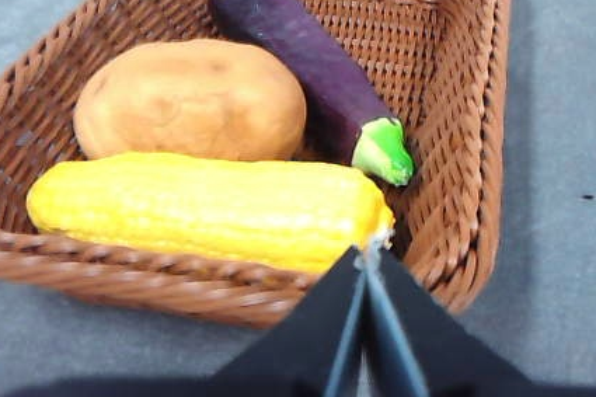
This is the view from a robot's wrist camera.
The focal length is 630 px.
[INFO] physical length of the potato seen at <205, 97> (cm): 8.8
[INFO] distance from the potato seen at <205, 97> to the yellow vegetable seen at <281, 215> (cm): 5.7
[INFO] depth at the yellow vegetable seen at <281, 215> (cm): 21.1
